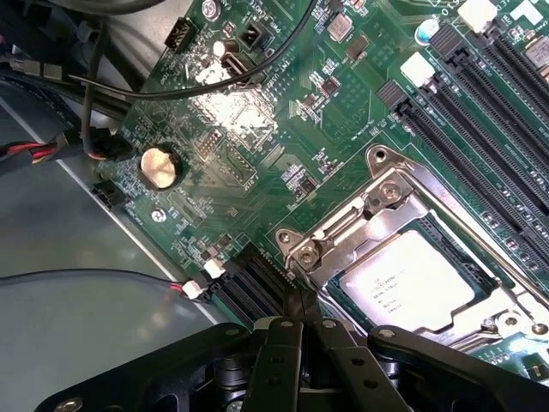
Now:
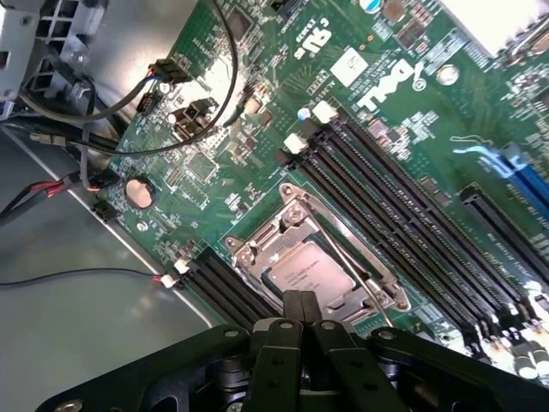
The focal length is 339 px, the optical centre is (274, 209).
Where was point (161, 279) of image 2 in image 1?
[183, 287]
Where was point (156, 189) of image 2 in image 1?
[183, 162]
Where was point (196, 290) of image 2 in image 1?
[229, 304]
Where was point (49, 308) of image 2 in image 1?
[20, 323]
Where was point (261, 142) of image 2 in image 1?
[346, 86]
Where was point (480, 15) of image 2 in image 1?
out of view
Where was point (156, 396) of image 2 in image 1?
on the gripper
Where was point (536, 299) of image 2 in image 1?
out of view
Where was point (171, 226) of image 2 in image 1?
[200, 214]
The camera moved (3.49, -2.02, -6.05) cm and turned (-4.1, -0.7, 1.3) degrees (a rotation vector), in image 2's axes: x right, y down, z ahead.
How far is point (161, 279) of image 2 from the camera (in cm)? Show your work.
Match in image 1: (183, 287)
Lens distortion: small
Without the rotation = (183, 287) rotated by (4.1, 0.7, -1.3) degrees = (190, 264)
Disparity in x = 190 - 161 = 29 px
Pixels from centre = 190 - 274 = -84 px
Depth = (focal length * move right - pixels from centre * move ahead) / disparity = (339 * 3.49 - (-84) * (-6.05)) / 29 = (1183.11 - 508.2) / 29 = 674.91 / 29 = 23.3 cm
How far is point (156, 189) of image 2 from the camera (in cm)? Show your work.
Match in image 1: (183, 162)
Lens distortion: small
Without the rotation = (183, 162) rotated by (4.1, 0.7, -1.3) degrees = (185, 139)
Disparity in y = 139 - 189 = -50 px
Pixels from centre = 139 - 209 = -70 px
Depth = (focal length * move down - pixels from centre * move ahead) / disparity = (339 * (-2.02) - (-70) * (-6.05)) / (-50) = (-684.78 - 423.5) / (-50) = -1108.28 / (-50) = 22.2 cm
